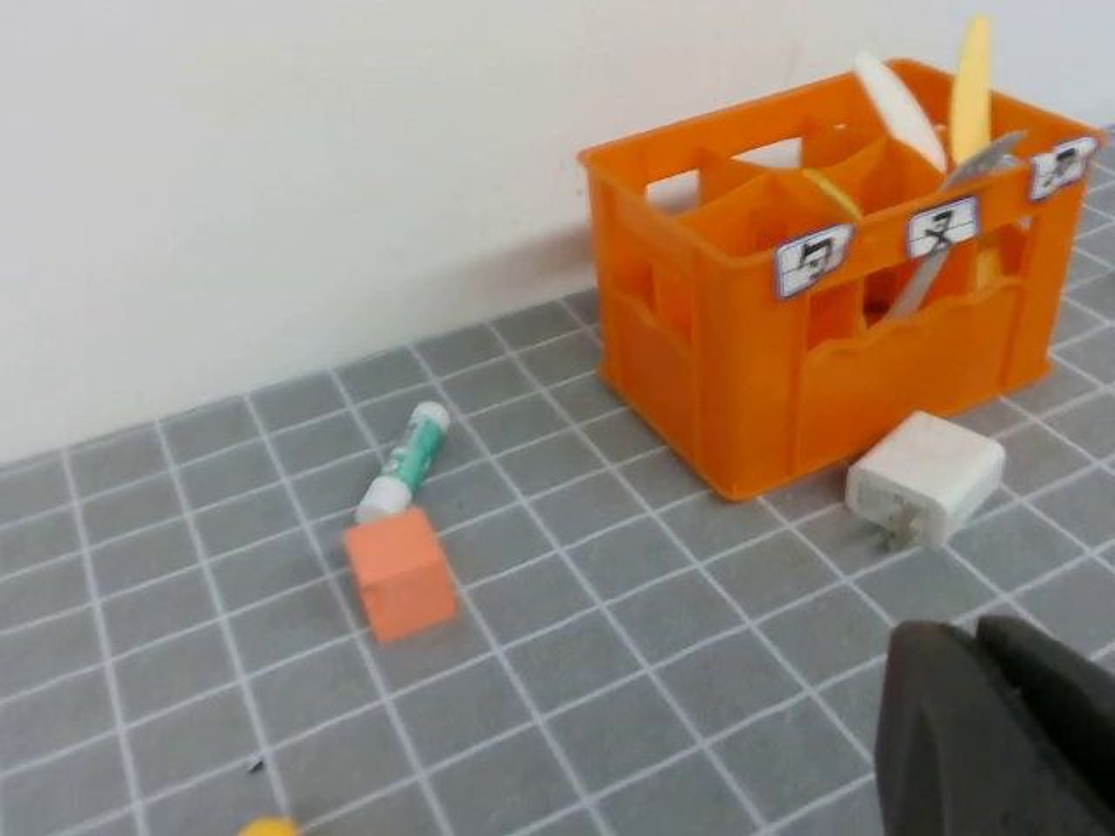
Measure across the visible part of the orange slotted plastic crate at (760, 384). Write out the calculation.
Actual span ~ 21.9 cm
Edge pixels: (605, 341), (1080, 203)
Span in pixels = sqrt((1080 - 605)**2 + (341 - 203)**2) = 495 px
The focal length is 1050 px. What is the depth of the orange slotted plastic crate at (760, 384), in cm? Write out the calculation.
Distance from the camera = focal length * actual span / span in pixels = 1050 * 21.9 / 495 = 46.5 cm
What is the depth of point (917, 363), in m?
0.471
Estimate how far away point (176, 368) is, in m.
0.559
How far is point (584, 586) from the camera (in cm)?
44.0
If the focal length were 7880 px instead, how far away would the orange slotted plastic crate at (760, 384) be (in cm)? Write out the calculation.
Distance from the camera = focal length * actual span / span in pixels = 7880 * 21.9 / 495 = 348.6 cm
